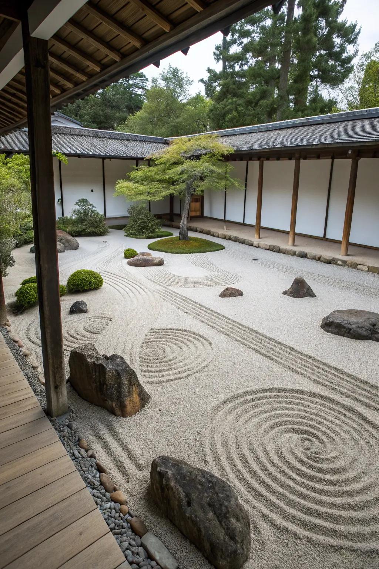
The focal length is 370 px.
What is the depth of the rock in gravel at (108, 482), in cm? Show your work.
Edges: (100, 473), (113, 492)
Physical span ≈ 17.3 cm
Apparent span = √((113 − 100)² + (492 − 473)²) = 23 px
Distance from the camera = focal length × physical span / apparent span = 370 × 17.3 / 23 = 278.3 cm
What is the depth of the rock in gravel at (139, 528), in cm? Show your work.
Edges: (131, 518), (144, 534)
Physical span ≈ 14.3 cm
Apparent span = √((144 − 131)² + (534 − 518)²) = 21 px
Distance from the camera = focal length × physical span / apparent span = 370 × 14.3 / 21 = 252.0 cm
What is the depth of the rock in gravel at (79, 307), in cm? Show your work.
Edges: (69, 310), (88, 310)
Physical span ≈ 34.1 cm
Apparent span = 88 − 69 = 19 px
Distance from the camera = focal length × physical span / apparent span = 370 × 34.1 / 19 = 664.1 cm
